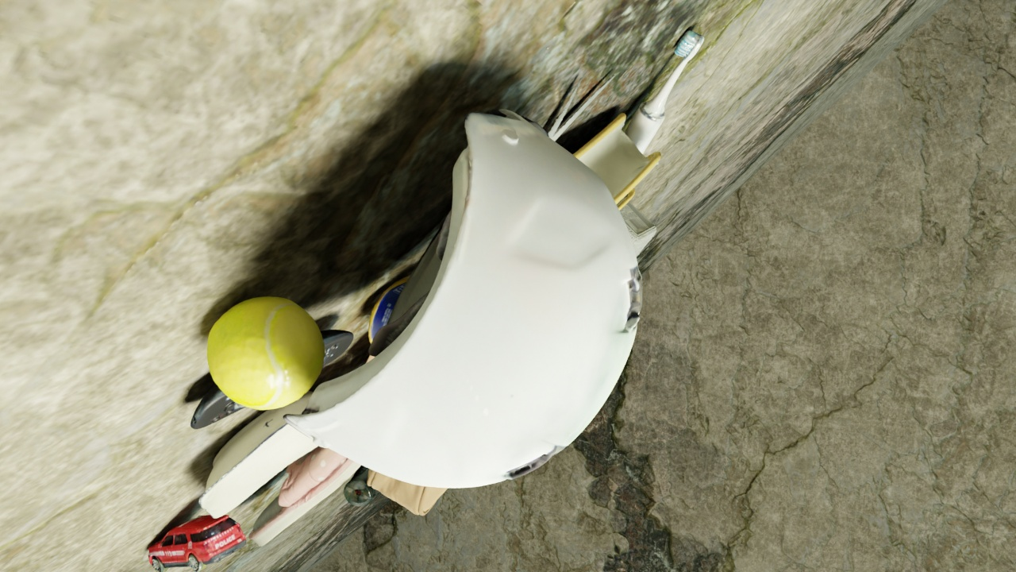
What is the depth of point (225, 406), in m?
0.515
